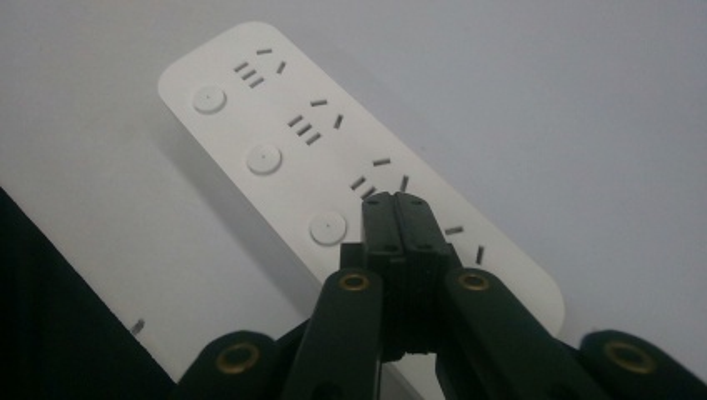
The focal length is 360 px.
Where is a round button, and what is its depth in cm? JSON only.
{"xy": [327, 224], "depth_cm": 14.5}
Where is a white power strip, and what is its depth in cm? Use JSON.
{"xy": [302, 149], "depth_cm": 15.9}
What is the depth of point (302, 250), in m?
0.143
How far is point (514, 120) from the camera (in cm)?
20.4
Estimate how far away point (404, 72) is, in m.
0.214
